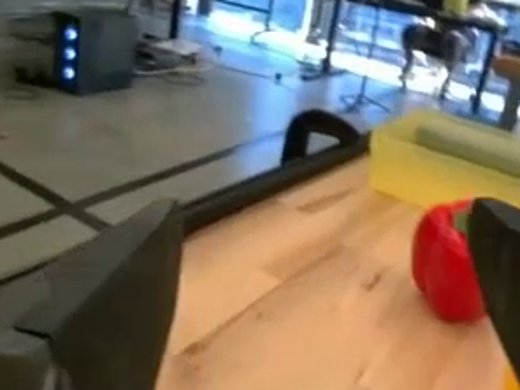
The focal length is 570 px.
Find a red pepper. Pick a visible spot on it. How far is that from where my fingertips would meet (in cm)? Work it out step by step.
Where the fingertips would meet: pixel (327, 228), depth ~ 11.0 cm
Red pepper: pixel (445, 262), depth ~ 40.8 cm
Ahead = object depth - fingertip depth = 40.8 - 11.0 = 29.8 cm
Right of the fingertips ~ 11.3 cm
Down from the fingertips ~ 7.7 cm
Total distance = sqrt(ahead**2 + right**2 + down**2) = sqrt(29.8**2 + 11.3**2 + 7.7**2) = 32.8 cm
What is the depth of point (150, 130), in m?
3.285
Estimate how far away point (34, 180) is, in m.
2.463
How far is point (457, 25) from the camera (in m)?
3.771
